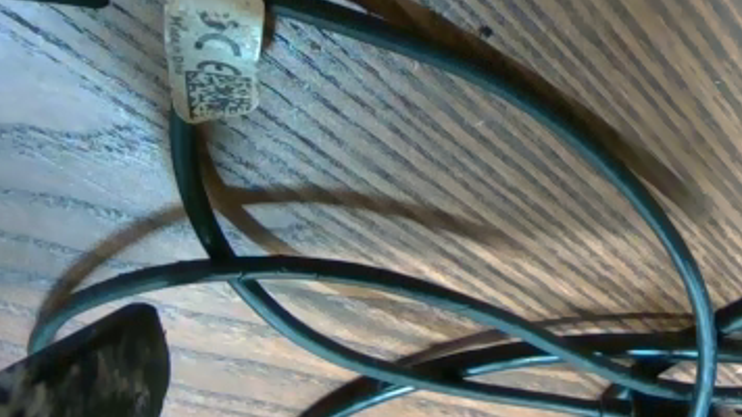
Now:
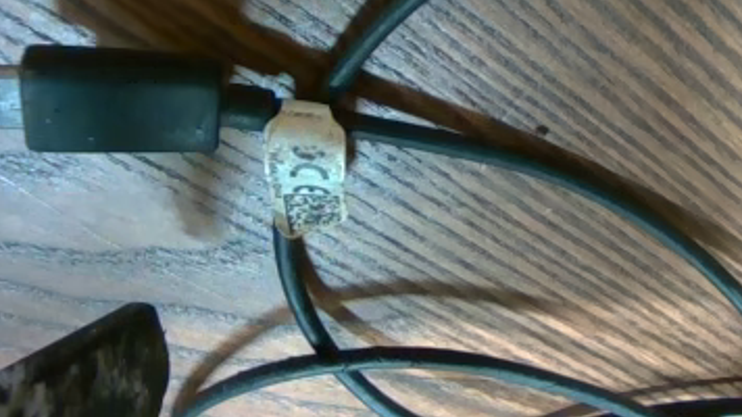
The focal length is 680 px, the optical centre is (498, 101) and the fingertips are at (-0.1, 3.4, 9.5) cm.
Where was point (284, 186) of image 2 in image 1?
[186, 60]
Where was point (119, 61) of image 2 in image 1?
out of view
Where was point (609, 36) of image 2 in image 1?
out of view
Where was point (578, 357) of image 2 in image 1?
[492, 283]
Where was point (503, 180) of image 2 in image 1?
[436, 83]
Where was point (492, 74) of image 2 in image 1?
out of view
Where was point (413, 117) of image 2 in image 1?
[343, 0]
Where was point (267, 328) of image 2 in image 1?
[156, 229]
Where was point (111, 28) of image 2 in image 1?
out of view
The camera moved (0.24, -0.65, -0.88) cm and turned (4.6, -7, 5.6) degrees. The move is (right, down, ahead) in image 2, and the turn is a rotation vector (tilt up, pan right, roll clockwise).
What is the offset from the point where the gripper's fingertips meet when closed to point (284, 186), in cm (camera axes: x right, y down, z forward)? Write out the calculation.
In image 1: (186, 60)
Lens distortion: small
With the camera's turn undone = (186, 60) rotated by (-4.6, 7, -5.6) degrees = (282, 141)
Shift in y = 141 - 186 = -45 px
Pixels from centre = 141 - 101 = 40 px
Depth = (focal length × move down - pixels from centre × move ahead) / shift = (680 × (-0.65) - 40 × (-0.88)) / (-45) = (-442 - (-35.2)) / (-45) = -406.8 / (-45) = 9.0 cm
Right of the camera = (x - centre x) × depth / focal length = (284 - 498) × 9.0 / 680 = -2.8 cm
Down from the camera = (y - centre y) × depth / focal length = (186 - 101) × 9.0 / 680 = 1.1 cm
Offset = (right, down, depth) - fingertips = (-2.8, 1.1, 9.0) - (-0.1, 3.4, 9.5) = (-2.7, -2.3, -0.5) cm
Would closing now pinch that exact spot? no
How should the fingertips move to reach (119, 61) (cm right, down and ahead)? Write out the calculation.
In image 1: out of view, so can't triangulate
Depth ≈ 7.7 cm
Right of the camera = (x - centre x) × depth / focal length = (119 - 498) × 7.7 / 680 = -4.3 cm
Down from the camera = (y - centre y) × depth / focal length = (61 - 101) × 7.7 / 680 = -0.5 cm
Offset = (right, down, depth) - fingertips = (-4.3, -0.5, 7.7) - (-0.1, 3.4, 9.5) = (-4.2, -3.9, -1.8) cm
Would closing now pinch that exact spot? no
